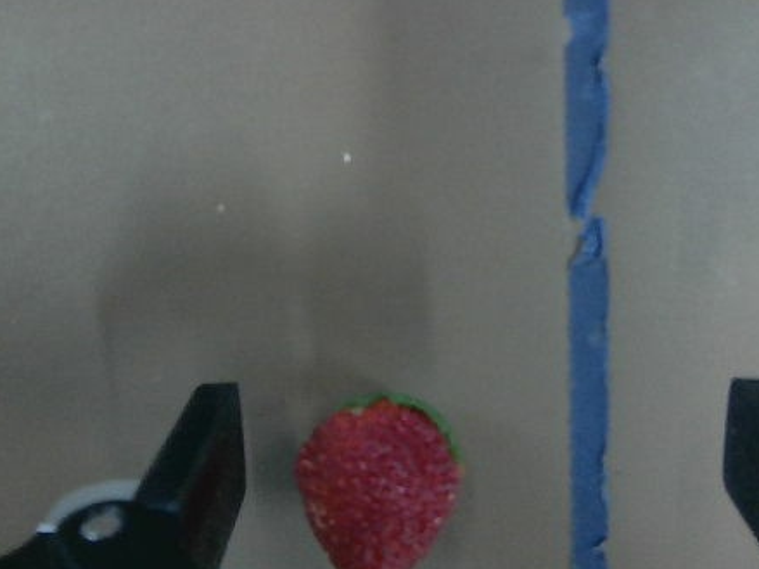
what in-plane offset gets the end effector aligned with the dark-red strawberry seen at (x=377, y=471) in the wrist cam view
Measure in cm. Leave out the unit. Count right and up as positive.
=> (-2.0, -1.0)
